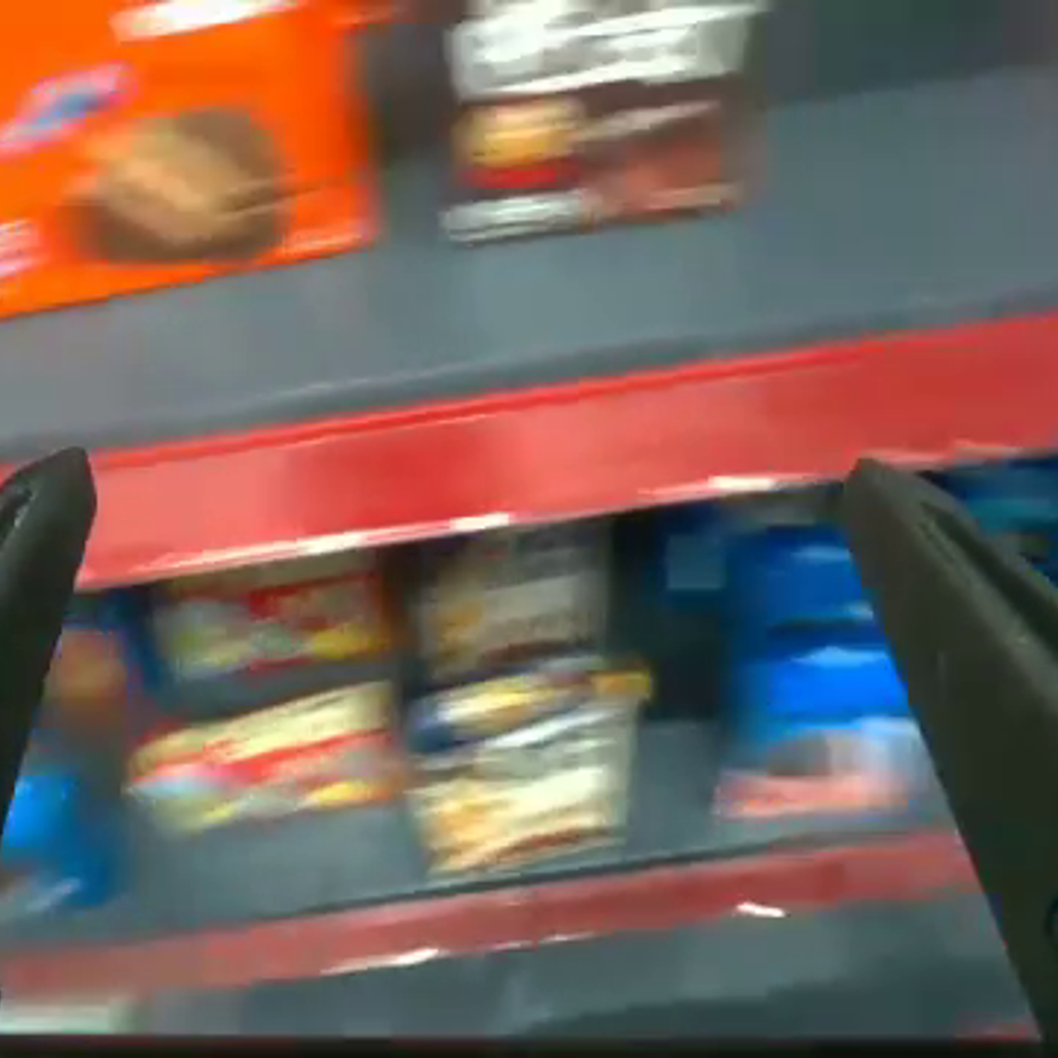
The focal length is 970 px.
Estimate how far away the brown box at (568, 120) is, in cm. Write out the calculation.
True span ≈ 8.5 cm
Edge pixels: (459, 120), (736, 120)
Apparent span = 736 - 459 = 277 px
Depth = focal length × true span / apparent span = 970 × 8.5 / 277 = 29.8 cm
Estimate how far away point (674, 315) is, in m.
0.288
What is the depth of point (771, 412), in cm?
28.2
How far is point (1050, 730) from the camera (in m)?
0.084
